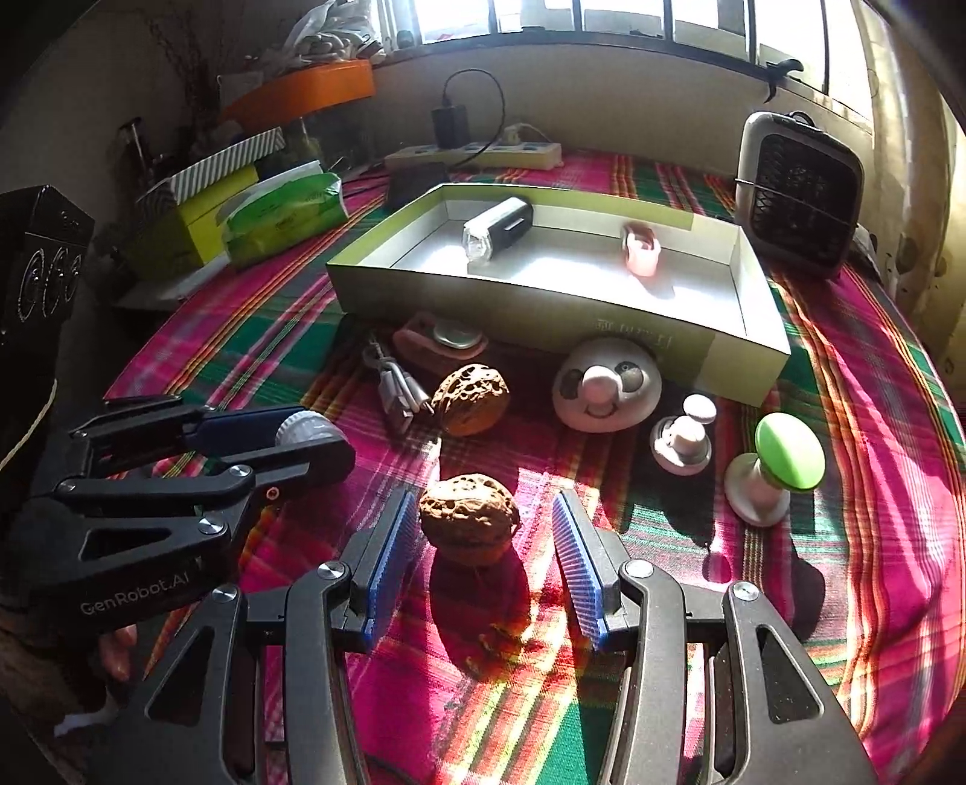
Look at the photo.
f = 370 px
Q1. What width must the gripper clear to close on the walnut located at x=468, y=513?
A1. The real width of the walnut located at x=468, y=513 is roughly 1.2 inches.

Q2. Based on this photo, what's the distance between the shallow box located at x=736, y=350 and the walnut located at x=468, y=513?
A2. The walnut located at x=468, y=513 lies at a distance from the shallow box located at x=736, y=350 of about 4.9 inches.

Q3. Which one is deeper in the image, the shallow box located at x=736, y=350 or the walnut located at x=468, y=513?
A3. From the camera's viewpoint, the farther of the walnut located at x=468, y=513 and the shallow box located at x=736, y=350 is the shallow box.

